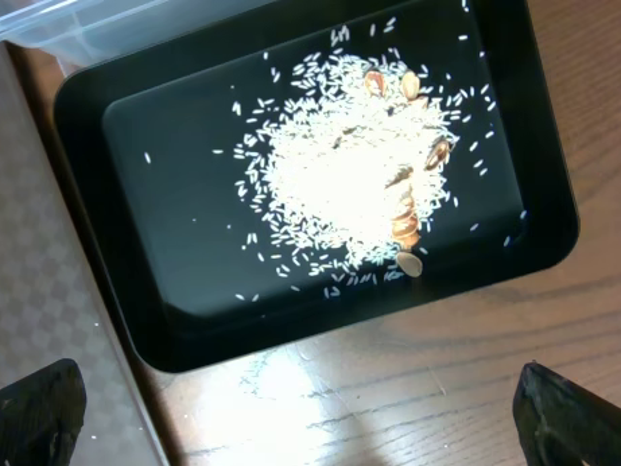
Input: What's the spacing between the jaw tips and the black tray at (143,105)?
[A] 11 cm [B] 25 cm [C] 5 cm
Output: [B]
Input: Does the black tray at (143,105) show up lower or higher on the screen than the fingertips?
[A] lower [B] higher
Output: [B]
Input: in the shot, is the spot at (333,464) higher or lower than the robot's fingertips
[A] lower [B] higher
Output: [A]
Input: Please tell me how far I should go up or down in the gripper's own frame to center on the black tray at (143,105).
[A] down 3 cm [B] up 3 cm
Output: [B]
